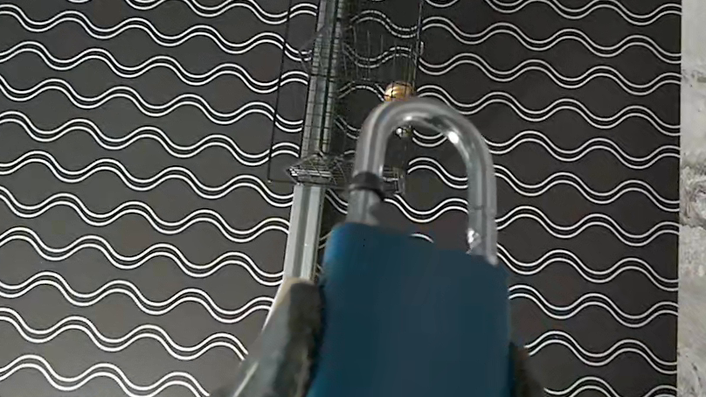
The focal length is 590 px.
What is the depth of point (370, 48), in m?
0.698
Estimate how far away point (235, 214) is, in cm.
65.7
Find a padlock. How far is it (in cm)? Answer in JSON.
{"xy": [414, 347], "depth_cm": 10.0}
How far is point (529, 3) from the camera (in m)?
0.707
